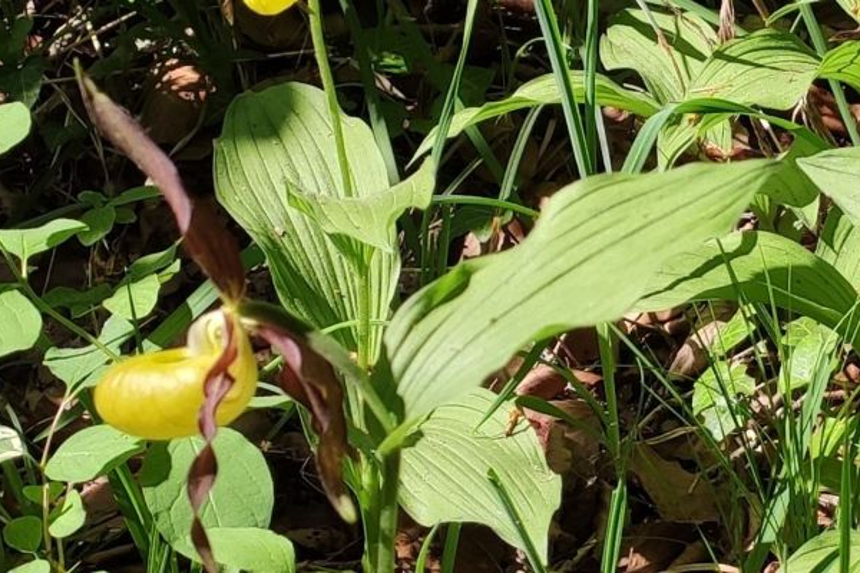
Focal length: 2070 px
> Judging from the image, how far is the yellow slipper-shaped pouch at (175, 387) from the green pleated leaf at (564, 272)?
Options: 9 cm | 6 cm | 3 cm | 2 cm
9 cm
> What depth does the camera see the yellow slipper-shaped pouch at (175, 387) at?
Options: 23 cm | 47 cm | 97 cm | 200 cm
47 cm
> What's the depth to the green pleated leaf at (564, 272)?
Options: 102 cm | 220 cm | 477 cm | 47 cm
47 cm
